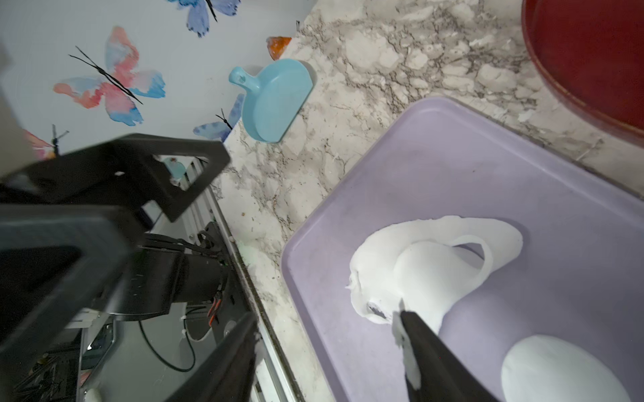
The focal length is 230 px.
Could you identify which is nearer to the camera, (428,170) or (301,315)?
(428,170)

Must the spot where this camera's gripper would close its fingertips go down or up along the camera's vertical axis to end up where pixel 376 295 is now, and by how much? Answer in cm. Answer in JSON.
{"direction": "down", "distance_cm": 4.0}

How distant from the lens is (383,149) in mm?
270

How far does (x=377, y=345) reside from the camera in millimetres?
216

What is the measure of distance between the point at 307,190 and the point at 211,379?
266 millimetres

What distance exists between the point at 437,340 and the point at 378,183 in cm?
19.8

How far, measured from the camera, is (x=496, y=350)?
0.170 metres

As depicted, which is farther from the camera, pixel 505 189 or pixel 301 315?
pixel 301 315

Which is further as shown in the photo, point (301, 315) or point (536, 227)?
point (301, 315)

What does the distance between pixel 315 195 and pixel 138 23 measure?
41.3 cm

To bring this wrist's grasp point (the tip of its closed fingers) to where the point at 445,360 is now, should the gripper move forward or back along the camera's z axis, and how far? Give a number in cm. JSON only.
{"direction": "back", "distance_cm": 2.8}

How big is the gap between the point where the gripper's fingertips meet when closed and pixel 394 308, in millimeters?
146

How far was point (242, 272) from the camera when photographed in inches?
13.67

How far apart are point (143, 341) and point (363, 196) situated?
513 millimetres

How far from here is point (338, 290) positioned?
0.828 ft

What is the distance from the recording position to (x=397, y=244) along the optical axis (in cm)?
23.2

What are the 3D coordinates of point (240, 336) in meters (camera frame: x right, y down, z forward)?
(-0.029, 0.045, 0.079)

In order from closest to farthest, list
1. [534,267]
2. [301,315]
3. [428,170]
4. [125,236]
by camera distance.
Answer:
1. [125,236]
2. [534,267]
3. [428,170]
4. [301,315]

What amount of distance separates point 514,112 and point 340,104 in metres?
0.203

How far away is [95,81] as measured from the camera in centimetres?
38.5

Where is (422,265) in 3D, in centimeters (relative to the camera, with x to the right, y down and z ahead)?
(9.0, 5.5, 20.4)

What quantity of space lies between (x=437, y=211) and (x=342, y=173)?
4.89 inches

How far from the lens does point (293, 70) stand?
41.2 cm

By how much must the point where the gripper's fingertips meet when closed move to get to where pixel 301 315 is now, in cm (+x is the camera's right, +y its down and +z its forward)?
(-2.7, 7.3, 16.3)

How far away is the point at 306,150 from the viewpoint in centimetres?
34.6

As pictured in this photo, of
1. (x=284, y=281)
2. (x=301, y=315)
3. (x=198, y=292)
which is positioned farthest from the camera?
(x=198, y=292)

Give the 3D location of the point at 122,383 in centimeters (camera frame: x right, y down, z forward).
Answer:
(-39.7, 33.9, 44.3)
